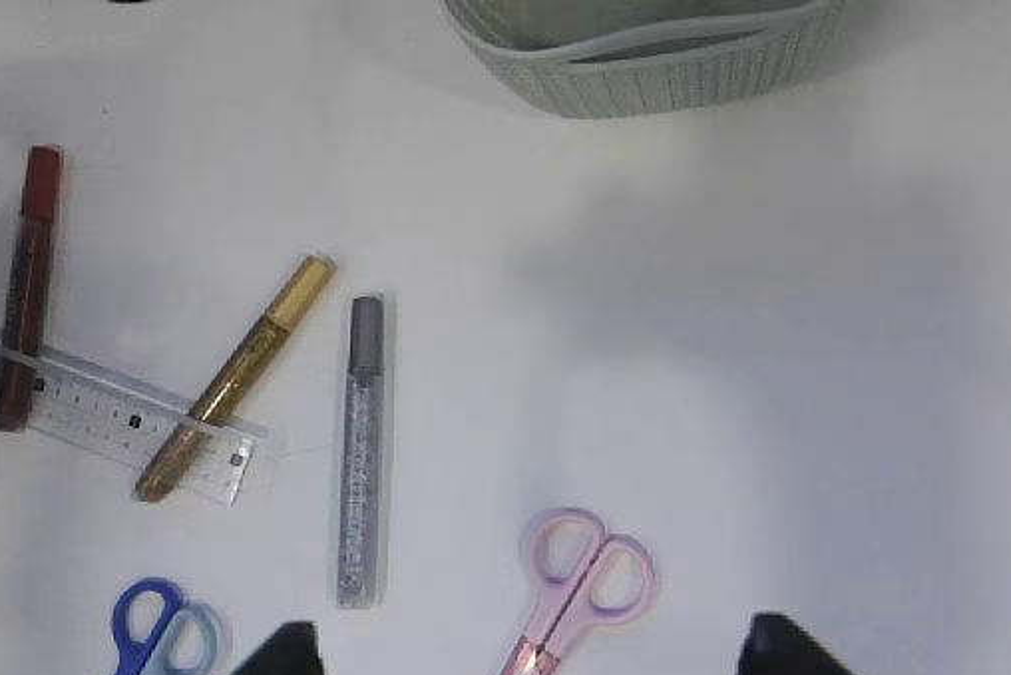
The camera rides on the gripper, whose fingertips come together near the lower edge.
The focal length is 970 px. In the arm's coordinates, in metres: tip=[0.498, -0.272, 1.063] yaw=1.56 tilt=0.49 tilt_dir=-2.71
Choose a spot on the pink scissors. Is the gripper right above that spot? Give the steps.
Pink scissors: at (560, 642)
Where the gripper would land: (662, 510)
Error right in the picture ≈ -0.040 m
Error up in the picture ≈ -0.052 m
Picture right, in the arm's axes = (cos(yaw), sin(yaw)) = (cos(1.56), sin(1.56)) = (0.011, 1.000)
Picture up, in the arm's axes = (-sin(yaw), cos(yaw)) = (-1.000, 0.011)
Move = error right × picture right + error up × picture up = -0.040 × (0.011, 1.000) + (-0.052) × (-1.000, 0.011) = (0.052, -0.041) m
Goal = tip + move = (0.498, -0.272) + (0.052, -0.041) = (0.550, -0.313) m
Distance to move = √(0.052² + (-0.041)²) = 0.066 m
Lined up (within 0.02 m)? 0.066 ≥ 0.02, so no
